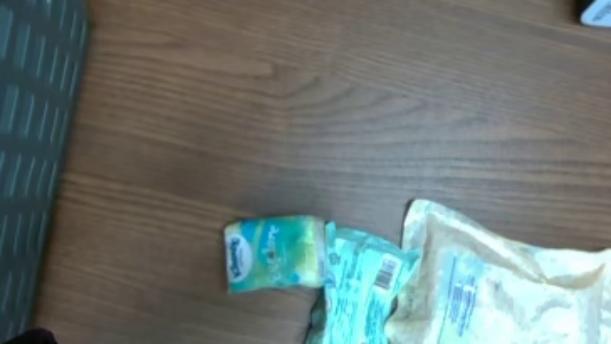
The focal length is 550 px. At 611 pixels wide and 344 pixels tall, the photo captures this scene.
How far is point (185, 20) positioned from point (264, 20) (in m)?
0.064

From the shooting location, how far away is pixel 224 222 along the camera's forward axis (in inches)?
17.66

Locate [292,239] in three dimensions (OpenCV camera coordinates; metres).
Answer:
(-0.009, 0.051, 0.420)

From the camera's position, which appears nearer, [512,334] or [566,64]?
[512,334]

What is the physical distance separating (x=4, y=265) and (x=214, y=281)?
14.7 centimetres

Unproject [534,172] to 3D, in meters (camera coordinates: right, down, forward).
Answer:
(0.197, 0.000, 0.454)

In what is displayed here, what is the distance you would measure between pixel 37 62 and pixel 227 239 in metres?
0.177

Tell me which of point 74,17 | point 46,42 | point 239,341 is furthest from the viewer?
point 239,341

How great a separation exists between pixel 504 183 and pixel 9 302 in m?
0.385

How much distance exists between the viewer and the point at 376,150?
45.3 cm

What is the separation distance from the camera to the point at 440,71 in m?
0.457

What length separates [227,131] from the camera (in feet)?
1.483

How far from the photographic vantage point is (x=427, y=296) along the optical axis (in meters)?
0.419

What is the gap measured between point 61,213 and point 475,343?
34.0 centimetres

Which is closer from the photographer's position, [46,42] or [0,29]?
[0,29]

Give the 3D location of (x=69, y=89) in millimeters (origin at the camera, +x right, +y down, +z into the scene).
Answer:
(-177, -62, 428)

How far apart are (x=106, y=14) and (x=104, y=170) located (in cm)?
12.7

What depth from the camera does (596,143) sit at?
17.95 inches

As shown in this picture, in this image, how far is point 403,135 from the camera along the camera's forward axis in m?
0.454

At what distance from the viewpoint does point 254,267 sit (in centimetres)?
42.3

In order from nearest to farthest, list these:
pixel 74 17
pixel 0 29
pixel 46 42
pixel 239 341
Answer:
1. pixel 0 29
2. pixel 46 42
3. pixel 74 17
4. pixel 239 341

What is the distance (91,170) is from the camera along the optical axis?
1.474ft

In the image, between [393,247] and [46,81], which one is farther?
[393,247]
